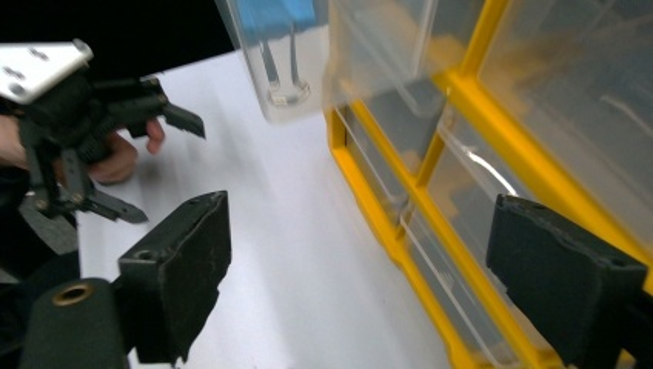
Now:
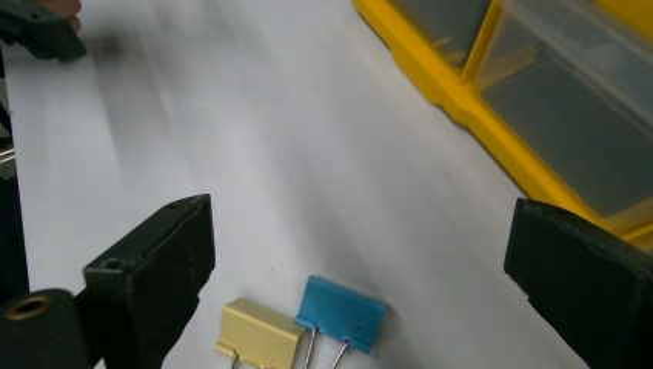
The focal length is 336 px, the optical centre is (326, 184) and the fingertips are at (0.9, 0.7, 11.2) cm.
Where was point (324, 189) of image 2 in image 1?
[297, 306]
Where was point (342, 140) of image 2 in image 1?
[314, 267]
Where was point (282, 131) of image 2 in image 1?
[272, 256]
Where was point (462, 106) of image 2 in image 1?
[395, 256]
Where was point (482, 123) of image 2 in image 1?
[407, 270]
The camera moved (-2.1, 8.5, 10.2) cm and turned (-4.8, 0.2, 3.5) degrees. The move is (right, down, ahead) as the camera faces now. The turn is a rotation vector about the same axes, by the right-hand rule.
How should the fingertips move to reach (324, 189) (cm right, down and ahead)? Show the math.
Match in image 1: (297, 306)
Lens distortion: small
Without the rotation = (297, 306) rotated by (4.8, -0.2, -3.5) degrees = (303, 277)
Parallax in y = 277 - 189 = 88 px
Pixels from centre = 277 - 184 = 93 px
Depth = (focal length · move down - pixels from centre · move ahead) / parallax = (336 · 8.5 - 93 · 10.2) / 88 = (2856 - 948.6) / 88 = 1907.4 / 88 = 21.7 cm
Right of the camera = (x - centre x) · depth / focal length = (324 - 326) · 21.7 / 336 = -0.1 cm
Down from the camera = (y - centre y) · depth / focal length = (189 - 184) · 21.7 / 336 = 0.3 cm
Offset = (right, down, depth) - fingertips = (-0.1, 0.3, 21.7) - (0.9, 0.7, 11.2) = (-1.0, -0.4, 10.5) cm
If I closed now, would that point be between the fingertips? no
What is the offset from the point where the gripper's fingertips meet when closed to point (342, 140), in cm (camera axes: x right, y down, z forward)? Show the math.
Match in image 1: (314, 267)
Lens distortion: small
Without the rotation = (314, 267) rotated by (4.8, -0.2, -3.5) degrees = (317, 238)
Parallax in y = 238 - 140 = 98 px
Pixels from centre = 238 - 184 = 54 px
Depth = (focal length · move down - pixels from centre · move ahead) / parallax = (336 · 8.5 - 54 · 10.2) / 98 = (2856 - 550.8) / 98 = 2305.2 / 98 = 23.5 cm
Right of the camera = (x - centre x) · depth / focal length = (342 - 326) · 23.5 / 336 = 1.1 cm
Down from the camera = (y - centre y) · depth / focal length = (140 - 184) · 23.5 / 336 = -3.1 cm
Offset = (right, down, depth) - fingertips = (1.1, -3.1, 23.5) - (0.9, 0.7, 11.2) = (0.2, -3.8, 12.3) cm
If I closed now, would that point be between the fingertips? no
